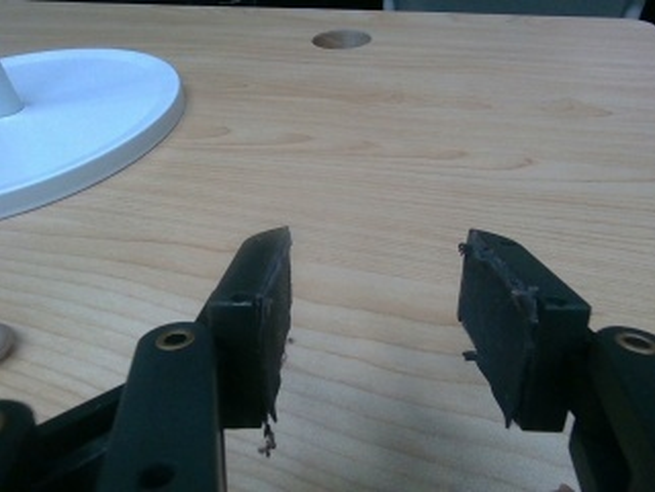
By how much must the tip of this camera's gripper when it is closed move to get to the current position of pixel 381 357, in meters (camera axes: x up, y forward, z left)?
(-0.030, 0.033, -0.008)

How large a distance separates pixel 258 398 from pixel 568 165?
20.5cm

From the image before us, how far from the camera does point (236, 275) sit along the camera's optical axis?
0.081 metres

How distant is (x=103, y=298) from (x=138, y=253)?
2.6 cm

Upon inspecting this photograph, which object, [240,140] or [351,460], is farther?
[240,140]

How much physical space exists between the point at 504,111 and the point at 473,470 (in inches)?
8.39

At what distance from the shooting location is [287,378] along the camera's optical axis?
0.463ft

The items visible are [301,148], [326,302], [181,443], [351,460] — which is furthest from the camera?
[301,148]

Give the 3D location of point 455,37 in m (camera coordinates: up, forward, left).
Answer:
(0.169, 0.360, -0.104)

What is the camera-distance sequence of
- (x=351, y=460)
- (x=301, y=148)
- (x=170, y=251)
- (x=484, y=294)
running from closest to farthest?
(x=484, y=294), (x=351, y=460), (x=170, y=251), (x=301, y=148)

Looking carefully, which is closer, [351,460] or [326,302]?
[351,460]

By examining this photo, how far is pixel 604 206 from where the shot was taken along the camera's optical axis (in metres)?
0.195

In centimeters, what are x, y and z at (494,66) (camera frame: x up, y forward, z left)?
(12.8, 31.4, -11.9)

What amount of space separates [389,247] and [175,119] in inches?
6.52

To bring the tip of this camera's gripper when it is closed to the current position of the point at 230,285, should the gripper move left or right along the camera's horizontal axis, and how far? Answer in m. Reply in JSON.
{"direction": "left", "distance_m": 0.027}

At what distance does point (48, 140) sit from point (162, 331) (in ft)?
0.742

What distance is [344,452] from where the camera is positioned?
12.4cm

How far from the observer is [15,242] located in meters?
0.197

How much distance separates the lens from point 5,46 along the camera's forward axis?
0.404m

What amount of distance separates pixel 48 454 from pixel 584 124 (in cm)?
28.0

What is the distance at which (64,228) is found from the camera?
0.665 feet

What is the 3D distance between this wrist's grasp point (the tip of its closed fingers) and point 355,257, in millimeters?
67

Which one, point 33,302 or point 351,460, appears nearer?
point 351,460

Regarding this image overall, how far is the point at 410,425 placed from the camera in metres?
0.128

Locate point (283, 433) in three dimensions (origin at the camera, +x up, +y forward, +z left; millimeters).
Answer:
(-54, 128, 13)

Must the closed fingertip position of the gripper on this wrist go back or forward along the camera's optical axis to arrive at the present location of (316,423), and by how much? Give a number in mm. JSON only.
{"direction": "forward", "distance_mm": 18}

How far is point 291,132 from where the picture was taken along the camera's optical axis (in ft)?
0.845
